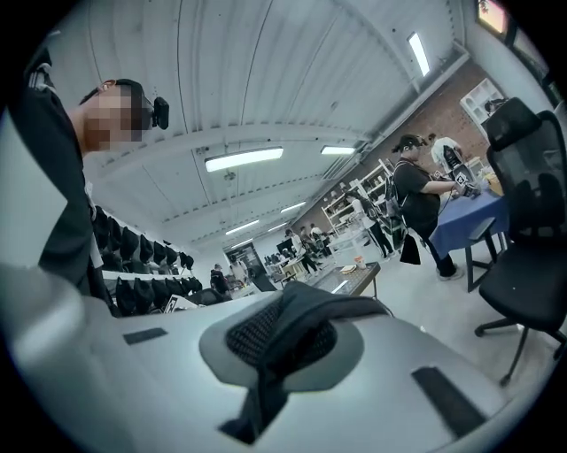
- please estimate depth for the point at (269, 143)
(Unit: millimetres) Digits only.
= 2228
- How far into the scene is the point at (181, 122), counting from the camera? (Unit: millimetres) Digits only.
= 1105
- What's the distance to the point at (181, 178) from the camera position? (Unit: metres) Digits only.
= 1.869
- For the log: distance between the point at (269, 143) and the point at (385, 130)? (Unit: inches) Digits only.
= 130.0
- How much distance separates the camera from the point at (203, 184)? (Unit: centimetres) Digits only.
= 233.2
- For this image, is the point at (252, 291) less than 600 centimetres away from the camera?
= Yes
